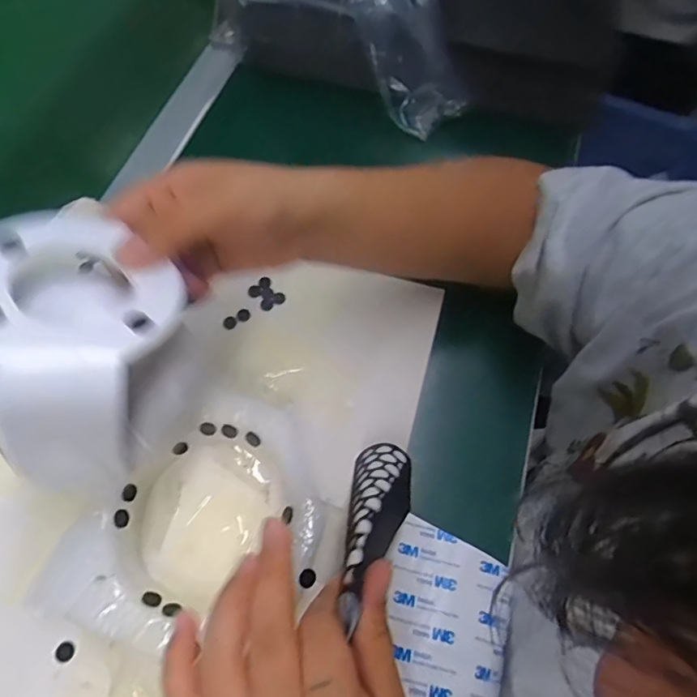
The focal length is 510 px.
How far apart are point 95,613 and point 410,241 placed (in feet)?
0.92

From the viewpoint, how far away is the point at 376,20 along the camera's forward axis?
443 mm

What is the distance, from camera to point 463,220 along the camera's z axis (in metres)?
0.33

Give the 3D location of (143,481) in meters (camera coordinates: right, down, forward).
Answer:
(-0.128, 0.082, 0.316)

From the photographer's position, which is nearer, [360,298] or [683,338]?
[683,338]

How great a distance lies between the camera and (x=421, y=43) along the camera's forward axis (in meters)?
0.44

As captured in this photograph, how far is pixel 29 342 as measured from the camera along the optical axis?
0.19 m

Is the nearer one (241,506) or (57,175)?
(241,506)

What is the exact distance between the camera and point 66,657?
11.47 inches

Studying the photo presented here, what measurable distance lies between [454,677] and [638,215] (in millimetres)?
271

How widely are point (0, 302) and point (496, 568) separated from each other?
29.6cm

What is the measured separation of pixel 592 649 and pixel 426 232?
0.25 meters

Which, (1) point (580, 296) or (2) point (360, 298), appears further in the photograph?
(2) point (360, 298)

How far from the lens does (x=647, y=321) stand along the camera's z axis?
247 millimetres

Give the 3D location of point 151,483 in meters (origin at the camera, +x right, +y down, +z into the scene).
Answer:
(-0.124, 0.085, 0.319)

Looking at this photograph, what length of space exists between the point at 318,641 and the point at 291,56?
0.49m

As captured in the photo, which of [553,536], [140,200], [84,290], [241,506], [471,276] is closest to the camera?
[84,290]

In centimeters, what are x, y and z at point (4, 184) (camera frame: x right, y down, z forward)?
(-65.2, -31.1, 96.5)

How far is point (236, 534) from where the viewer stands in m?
0.32

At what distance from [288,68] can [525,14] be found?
23.2 centimetres

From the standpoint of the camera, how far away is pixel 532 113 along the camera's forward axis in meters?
0.58

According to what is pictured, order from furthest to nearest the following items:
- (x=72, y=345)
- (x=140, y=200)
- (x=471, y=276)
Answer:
(x=471, y=276), (x=140, y=200), (x=72, y=345)

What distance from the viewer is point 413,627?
0.29 metres
